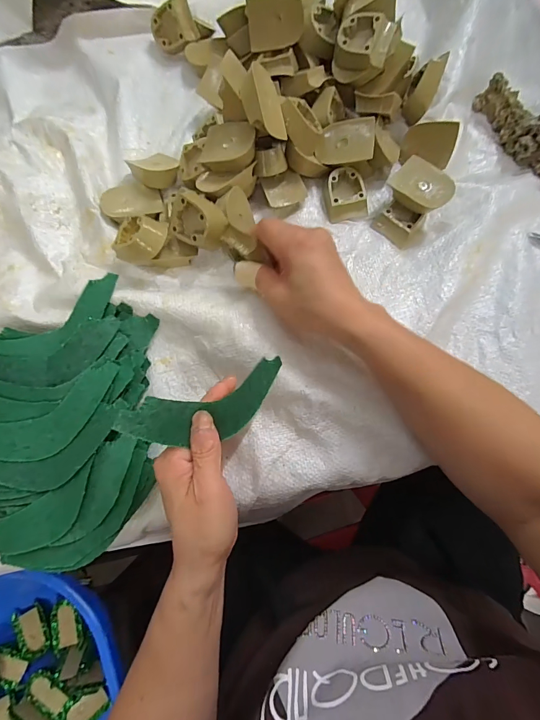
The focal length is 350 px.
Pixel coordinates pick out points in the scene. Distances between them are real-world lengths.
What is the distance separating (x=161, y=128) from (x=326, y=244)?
0.904 ft

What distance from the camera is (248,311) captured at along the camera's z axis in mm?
311

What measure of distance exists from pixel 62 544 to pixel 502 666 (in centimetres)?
30.9

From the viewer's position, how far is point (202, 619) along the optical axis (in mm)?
241

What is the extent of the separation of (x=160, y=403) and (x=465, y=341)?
0.278 metres

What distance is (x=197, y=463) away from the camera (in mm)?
231

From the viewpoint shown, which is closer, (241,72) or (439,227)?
(241,72)

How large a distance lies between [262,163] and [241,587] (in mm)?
462

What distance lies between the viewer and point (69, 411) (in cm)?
28.9

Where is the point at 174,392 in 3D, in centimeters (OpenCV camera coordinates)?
(-8.8, 3.0, 32.4)

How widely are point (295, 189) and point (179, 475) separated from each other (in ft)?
0.955

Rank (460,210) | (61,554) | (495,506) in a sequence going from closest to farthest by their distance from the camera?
(495,506)
(61,554)
(460,210)

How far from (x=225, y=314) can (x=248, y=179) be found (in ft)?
0.456

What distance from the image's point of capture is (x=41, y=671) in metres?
0.475

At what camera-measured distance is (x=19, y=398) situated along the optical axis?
0.294 m

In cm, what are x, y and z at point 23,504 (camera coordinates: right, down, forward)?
(-19.6, 11.5, 27.8)

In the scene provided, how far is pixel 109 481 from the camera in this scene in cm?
27.7

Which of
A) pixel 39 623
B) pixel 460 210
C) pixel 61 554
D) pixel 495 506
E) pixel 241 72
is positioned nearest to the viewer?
pixel 495 506

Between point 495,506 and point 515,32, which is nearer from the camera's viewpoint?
point 495,506

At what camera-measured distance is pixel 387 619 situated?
0.266 m

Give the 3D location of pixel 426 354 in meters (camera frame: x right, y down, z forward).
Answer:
(0.111, -0.004, 0.249)

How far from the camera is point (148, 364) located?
325mm
